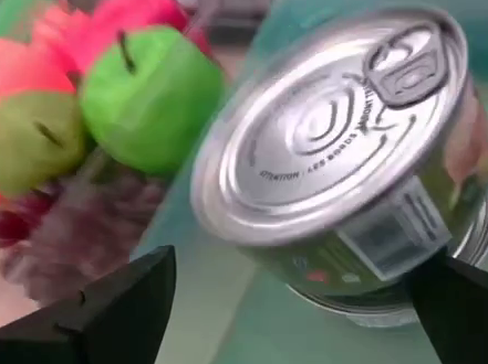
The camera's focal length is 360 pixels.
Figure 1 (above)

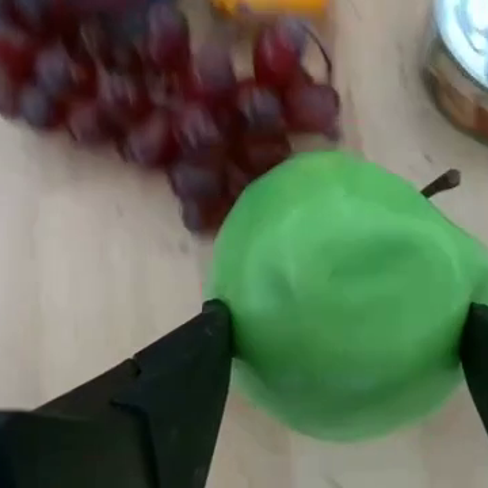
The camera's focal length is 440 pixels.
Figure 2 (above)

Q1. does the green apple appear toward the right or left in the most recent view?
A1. right

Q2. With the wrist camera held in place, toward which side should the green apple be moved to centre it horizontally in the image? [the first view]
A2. right

